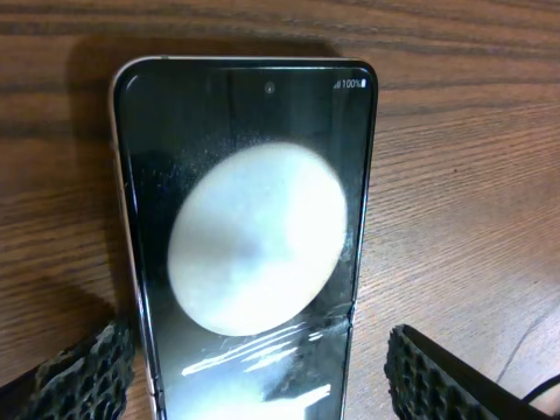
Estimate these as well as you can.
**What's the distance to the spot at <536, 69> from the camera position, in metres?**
0.165 metres

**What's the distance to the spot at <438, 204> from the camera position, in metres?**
0.154 metres

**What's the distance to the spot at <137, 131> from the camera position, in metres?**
0.074 metres

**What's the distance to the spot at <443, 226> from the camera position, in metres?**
0.162 metres

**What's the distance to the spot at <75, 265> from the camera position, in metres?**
0.085 metres

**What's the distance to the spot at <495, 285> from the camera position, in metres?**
0.206 metres

